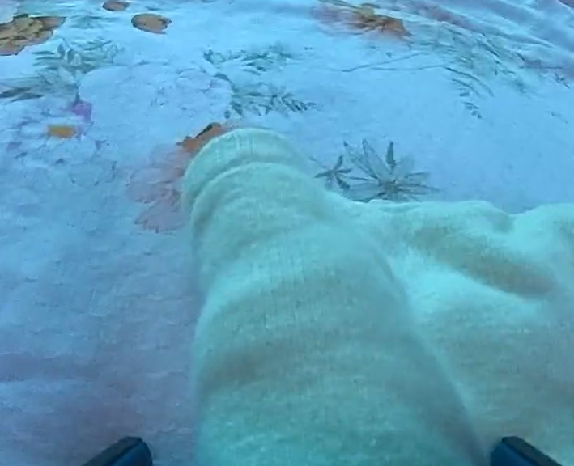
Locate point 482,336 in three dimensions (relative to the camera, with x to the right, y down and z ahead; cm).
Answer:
(5.4, 2.8, 16.0)

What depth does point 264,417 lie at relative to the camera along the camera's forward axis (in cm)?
11.6

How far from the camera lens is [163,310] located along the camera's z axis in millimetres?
164

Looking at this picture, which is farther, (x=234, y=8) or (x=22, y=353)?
(x=234, y=8)

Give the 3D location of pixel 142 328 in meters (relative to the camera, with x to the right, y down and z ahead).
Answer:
(-0.039, 0.025, 0.158)

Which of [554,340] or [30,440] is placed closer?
[30,440]

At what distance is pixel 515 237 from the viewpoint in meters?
0.19

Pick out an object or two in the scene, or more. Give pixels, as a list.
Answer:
- small cream knitted garment (420,326)

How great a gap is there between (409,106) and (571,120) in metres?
0.11

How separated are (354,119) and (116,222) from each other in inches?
4.61

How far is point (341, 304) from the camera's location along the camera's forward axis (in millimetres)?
129

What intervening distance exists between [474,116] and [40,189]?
7.82 inches

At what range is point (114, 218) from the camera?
0.618 feet

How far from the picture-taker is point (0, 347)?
0.472 ft

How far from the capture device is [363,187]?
0.735ft

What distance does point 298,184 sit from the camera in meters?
0.15

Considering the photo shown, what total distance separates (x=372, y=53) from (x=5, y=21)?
0.627 ft

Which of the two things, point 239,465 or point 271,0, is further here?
point 271,0
